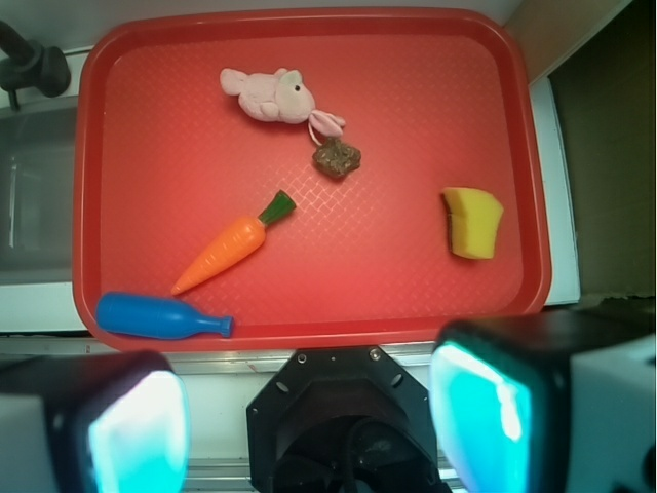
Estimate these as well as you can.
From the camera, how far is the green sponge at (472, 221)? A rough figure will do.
29 cm
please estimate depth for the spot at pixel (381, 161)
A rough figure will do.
31 cm
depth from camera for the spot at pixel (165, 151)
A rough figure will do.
31 cm
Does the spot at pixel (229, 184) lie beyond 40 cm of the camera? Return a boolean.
false
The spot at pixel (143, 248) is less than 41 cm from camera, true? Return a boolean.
true
